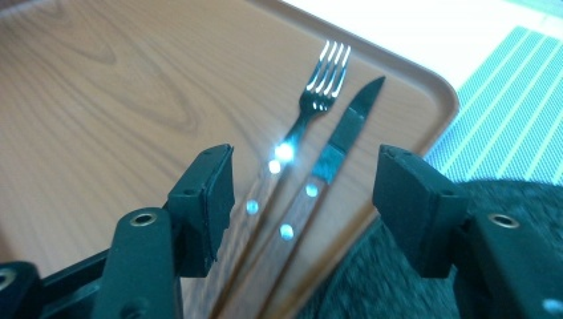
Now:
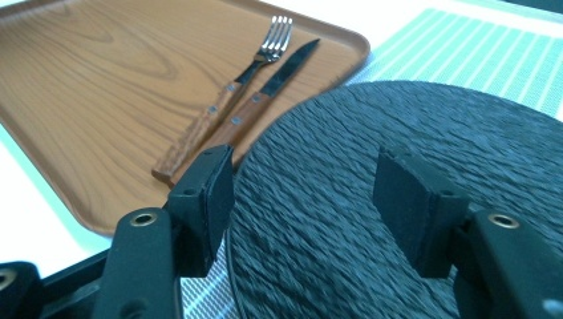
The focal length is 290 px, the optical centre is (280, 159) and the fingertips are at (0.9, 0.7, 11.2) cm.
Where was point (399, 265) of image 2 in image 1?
out of view
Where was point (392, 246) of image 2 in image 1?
out of view
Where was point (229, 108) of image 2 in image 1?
[273, 201]
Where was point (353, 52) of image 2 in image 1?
[432, 102]
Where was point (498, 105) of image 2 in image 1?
out of view
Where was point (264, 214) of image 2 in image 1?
out of view
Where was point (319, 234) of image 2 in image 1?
out of view
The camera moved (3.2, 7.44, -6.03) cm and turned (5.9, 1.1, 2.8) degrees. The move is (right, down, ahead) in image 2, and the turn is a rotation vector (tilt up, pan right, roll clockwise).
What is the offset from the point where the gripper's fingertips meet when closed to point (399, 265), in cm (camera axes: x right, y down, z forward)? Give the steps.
Match in image 1: out of view, so can't triangulate
Depth by eye ~ 13.0 cm
Right of the camera = (x - centre x) * depth / focal length = (399 - 280) * 13.0 / 290 = 5.3 cm
Down from the camera = (y - centre y) * depth / focal length = (265 - 159) * 13.0 / 290 = 4.8 cm
Offset = (right, down, depth) - fingertips = (5.3, 4.8, 13.0) - (0.9, 0.7, 11.2) = (4.4, 4.1, 1.8) cm
Would the fingertips close on that exact spot? no
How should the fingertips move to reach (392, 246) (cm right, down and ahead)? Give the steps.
Match in image 1: out of view, so can't triangulate
Depth by eye ~ 13.7 cm
Right of the camera = (x - centre x) * depth / focal length = (392 - 280) * 13.7 / 290 = 5.3 cm
Down from the camera = (y - centre y) * depth / focal length = (246 - 159) * 13.7 / 290 = 4.1 cm
Offset = (right, down, depth) - fingertips = (5.3, 4.1, 13.7) - (0.9, 0.7, 11.2) = (4.4, 3.4, 2.5) cm
Would the fingertips close on that exact spot? no
